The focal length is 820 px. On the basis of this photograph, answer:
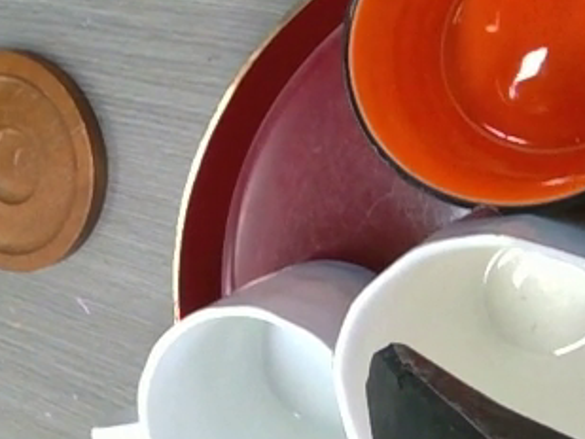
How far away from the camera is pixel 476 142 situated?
11.42 inches

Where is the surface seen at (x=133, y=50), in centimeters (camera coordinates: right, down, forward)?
(-7.2, -7.6, 36.4)

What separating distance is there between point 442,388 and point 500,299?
0.191 meters

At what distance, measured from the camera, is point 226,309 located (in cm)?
26.0

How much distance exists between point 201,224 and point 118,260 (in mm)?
65

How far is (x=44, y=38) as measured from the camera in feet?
1.253

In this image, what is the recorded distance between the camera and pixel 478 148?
0.937 feet

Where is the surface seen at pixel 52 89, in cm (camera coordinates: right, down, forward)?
(-11.2, -6.0, 37.3)

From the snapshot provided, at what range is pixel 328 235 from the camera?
13.45 inches

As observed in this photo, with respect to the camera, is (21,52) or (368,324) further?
(21,52)

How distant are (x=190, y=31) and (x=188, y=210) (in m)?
0.078

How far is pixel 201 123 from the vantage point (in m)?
0.357

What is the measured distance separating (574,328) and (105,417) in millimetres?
231

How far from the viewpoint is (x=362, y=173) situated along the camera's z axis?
0.331 meters

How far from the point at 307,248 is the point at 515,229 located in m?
0.149

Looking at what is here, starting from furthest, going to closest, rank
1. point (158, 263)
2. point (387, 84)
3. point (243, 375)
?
1. point (158, 263)
2. point (243, 375)
3. point (387, 84)

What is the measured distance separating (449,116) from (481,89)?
18 millimetres

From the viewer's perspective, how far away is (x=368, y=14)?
236 mm

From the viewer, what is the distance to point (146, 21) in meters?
0.359

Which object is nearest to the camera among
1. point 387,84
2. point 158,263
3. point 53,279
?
point 387,84

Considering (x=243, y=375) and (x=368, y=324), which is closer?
(x=368, y=324)

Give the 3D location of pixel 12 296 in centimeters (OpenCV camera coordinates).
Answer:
(-14.9, 4.1, 42.0)

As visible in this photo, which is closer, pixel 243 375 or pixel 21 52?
pixel 243 375
